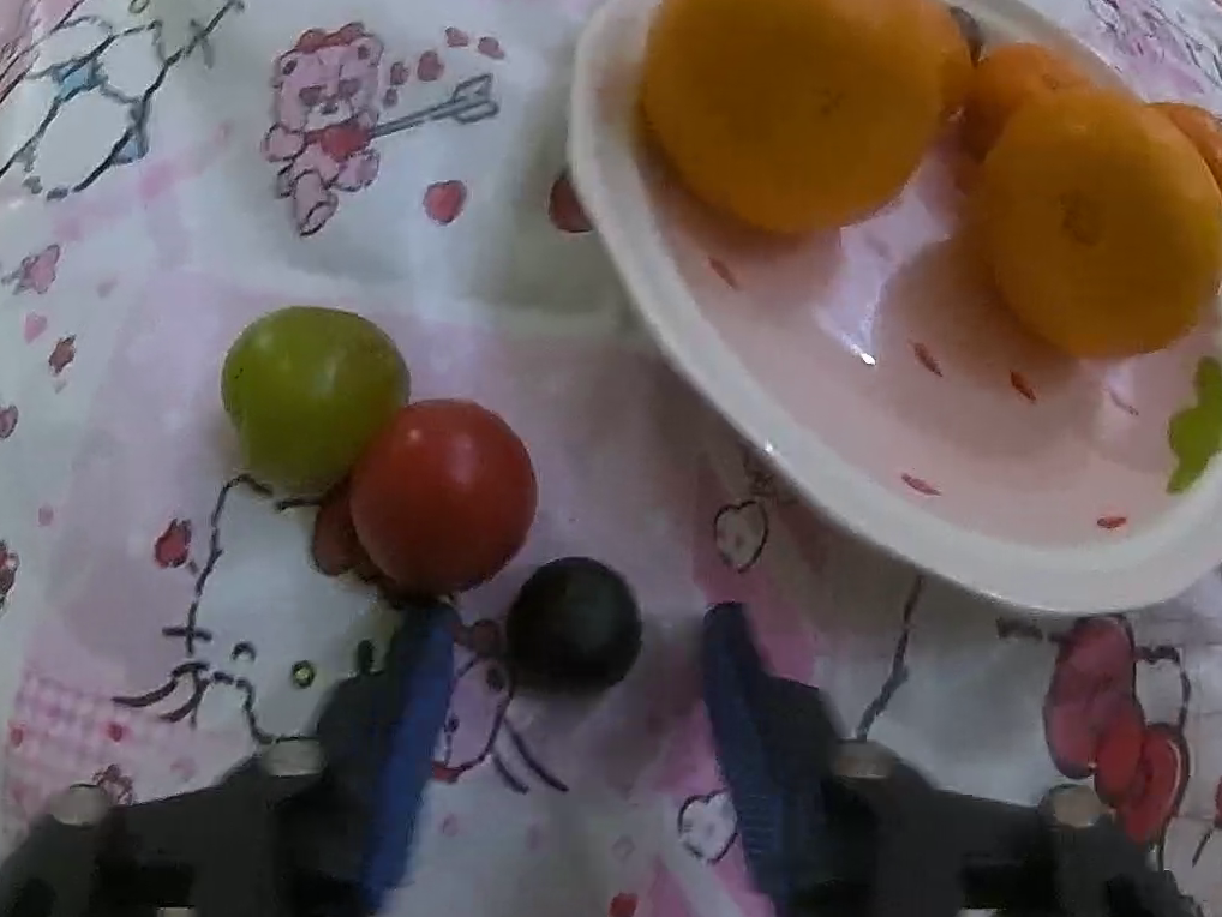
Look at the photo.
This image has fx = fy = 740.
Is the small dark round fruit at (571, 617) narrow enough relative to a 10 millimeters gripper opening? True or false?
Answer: False
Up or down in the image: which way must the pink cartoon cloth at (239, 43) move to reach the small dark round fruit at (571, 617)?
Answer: Down
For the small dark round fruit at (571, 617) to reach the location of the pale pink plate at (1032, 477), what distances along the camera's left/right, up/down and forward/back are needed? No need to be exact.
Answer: Right 99 millimeters, up 20 millimeters, forward 21 millimeters
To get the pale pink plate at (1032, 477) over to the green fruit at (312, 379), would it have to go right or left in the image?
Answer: Left
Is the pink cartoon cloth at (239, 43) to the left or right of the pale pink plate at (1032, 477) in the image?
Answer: Left
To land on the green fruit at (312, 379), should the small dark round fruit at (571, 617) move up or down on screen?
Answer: Up
